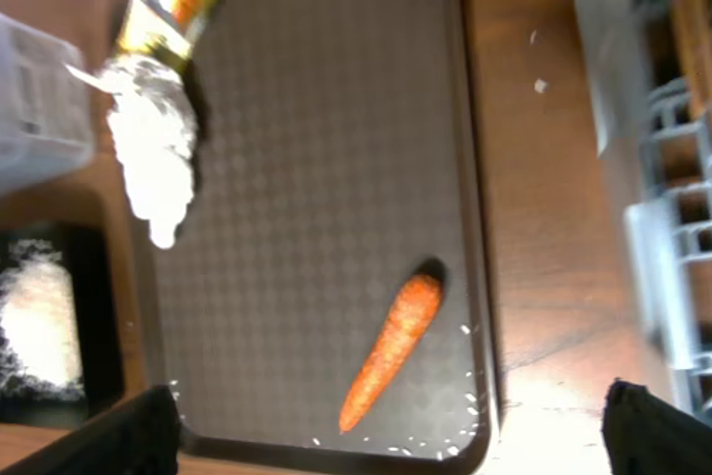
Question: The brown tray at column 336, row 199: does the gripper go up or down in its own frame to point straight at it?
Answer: down

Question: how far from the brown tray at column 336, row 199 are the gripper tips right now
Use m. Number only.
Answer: 0.253

